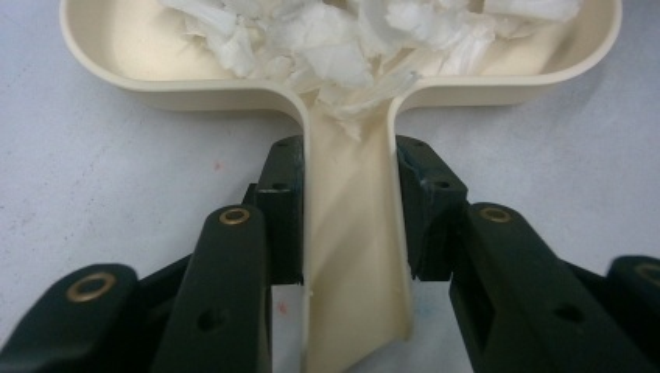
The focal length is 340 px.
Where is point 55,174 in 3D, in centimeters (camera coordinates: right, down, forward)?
(-9.8, -0.4, 12.0)

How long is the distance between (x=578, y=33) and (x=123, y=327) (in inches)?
5.40

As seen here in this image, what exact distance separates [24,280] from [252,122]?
9.4 centimetres

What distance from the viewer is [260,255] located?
0.199 feet

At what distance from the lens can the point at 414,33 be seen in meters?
0.096

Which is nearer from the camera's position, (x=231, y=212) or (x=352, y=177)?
(x=231, y=212)

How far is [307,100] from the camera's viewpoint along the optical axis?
0.104m

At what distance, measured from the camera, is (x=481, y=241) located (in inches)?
2.44

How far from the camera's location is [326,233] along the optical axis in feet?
0.324

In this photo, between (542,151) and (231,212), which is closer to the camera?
(231,212)

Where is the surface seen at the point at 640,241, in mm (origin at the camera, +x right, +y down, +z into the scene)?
(106, 19, 115)

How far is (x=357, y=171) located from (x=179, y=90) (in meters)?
0.053

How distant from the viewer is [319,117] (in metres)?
0.103

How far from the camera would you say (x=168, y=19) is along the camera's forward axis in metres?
0.115

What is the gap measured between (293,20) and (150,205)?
0.078m

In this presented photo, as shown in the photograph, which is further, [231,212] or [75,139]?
[75,139]

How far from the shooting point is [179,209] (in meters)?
0.117

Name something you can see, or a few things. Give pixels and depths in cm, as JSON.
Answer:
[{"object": "scraps", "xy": [335, 39], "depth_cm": 9.9}]
